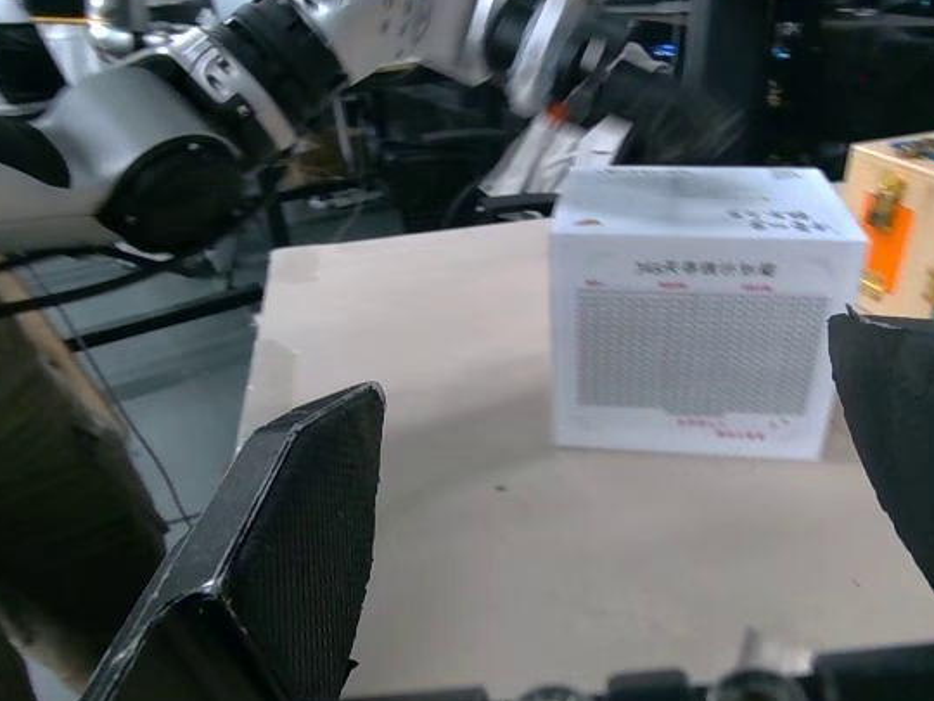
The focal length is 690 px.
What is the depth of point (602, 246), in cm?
36.7
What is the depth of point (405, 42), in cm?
36.7
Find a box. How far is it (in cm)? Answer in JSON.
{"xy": [701, 281], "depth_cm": 36.0}
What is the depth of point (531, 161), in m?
1.279
